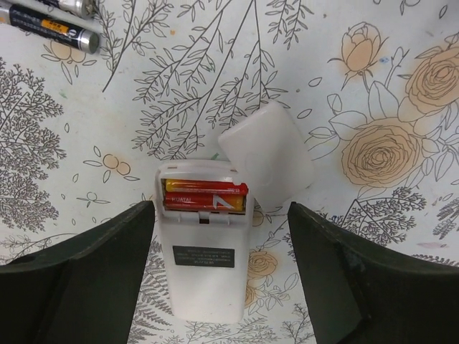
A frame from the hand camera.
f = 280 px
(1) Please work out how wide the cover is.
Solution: 3.6 cm
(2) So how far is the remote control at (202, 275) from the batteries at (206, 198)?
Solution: 5.8 cm
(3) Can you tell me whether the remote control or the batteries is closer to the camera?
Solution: The batteries
